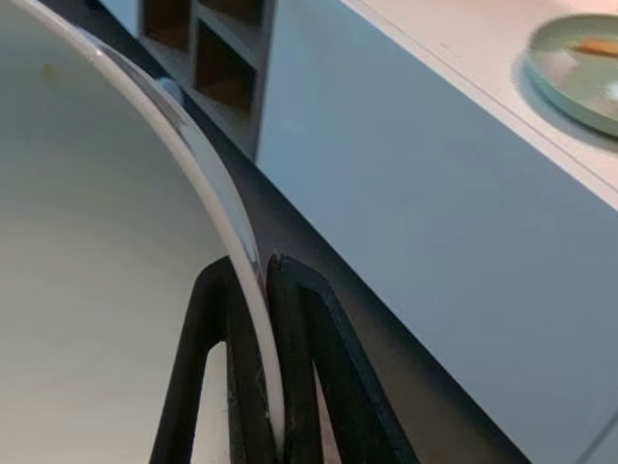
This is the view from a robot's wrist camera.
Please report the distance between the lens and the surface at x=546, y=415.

Roughly 29.8 inches.

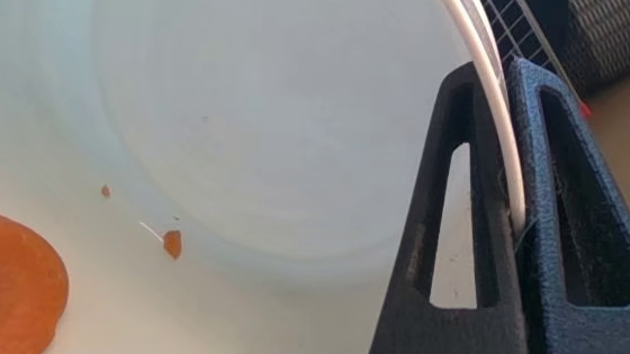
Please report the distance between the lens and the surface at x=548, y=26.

Roughly 37.7 inches.

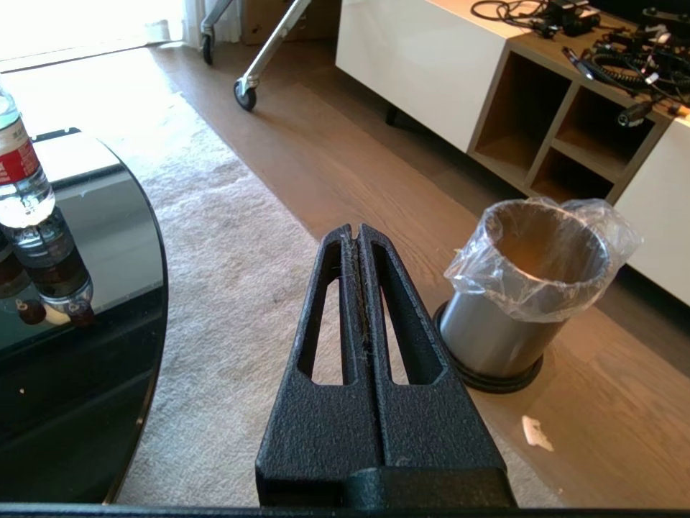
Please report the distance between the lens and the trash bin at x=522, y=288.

Roughly 27.3 inches.

